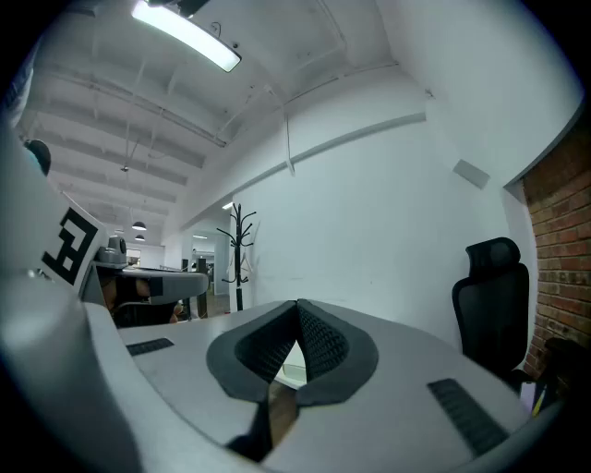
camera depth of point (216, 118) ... 1.889 meters
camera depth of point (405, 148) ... 0.762 meters
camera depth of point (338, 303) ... 0.884 meters
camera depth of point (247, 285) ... 1.435 meters
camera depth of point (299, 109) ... 1.374 meters
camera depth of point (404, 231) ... 0.728 meters
